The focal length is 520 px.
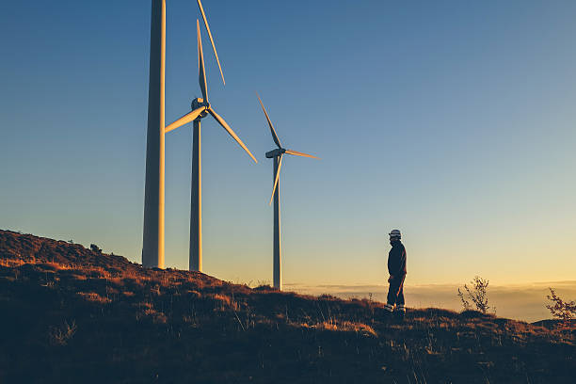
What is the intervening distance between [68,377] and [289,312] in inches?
355

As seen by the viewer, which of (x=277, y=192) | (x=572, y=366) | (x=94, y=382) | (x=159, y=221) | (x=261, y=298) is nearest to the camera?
(x=94, y=382)

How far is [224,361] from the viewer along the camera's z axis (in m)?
13.1

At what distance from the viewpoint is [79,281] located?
65.0 ft

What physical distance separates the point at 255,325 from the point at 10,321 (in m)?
7.15

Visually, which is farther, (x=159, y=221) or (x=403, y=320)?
(x=159, y=221)

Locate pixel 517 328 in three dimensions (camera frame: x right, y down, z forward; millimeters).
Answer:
(8895, 5315, 20109)

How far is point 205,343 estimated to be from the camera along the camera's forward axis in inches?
562

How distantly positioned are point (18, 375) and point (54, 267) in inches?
407

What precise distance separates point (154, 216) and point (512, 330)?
742 inches

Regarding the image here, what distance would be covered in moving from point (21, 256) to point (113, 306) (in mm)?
15462

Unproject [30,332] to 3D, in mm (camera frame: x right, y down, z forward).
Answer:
(-7173, 3921, 14438)

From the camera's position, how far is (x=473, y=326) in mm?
19500

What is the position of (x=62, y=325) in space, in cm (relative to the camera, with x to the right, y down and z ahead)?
(-645, 381, 1482)

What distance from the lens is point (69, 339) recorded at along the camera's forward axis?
13.9 meters

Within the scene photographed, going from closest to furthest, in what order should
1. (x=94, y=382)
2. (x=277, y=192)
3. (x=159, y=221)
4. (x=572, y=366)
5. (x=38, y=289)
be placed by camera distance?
(x=94, y=382)
(x=572, y=366)
(x=38, y=289)
(x=159, y=221)
(x=277, y=192)

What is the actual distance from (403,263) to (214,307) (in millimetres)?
7066

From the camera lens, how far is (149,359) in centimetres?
1298

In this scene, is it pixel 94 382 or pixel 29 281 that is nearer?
pixel 94 382

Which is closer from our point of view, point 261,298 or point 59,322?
point 59,322

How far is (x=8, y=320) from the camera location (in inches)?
595

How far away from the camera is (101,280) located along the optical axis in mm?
20594

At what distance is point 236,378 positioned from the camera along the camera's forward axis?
39.4 feet
